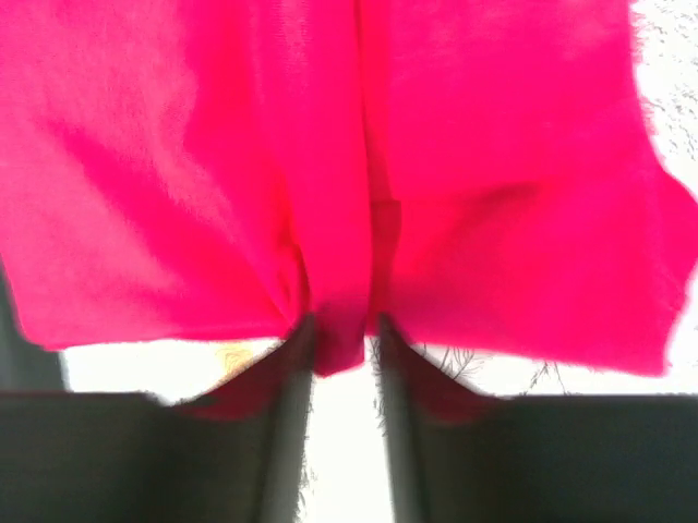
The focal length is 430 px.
Which is farther out, the spot at (112, 211) or the spot at (317, 135)?
spot at (112, 211)
How far off is the spot at (293, 60) from whoever took this picture? Measure in centimetres.
13.6
Depth to the spot at (288, 107), please. Measure in centimetres.
14.0
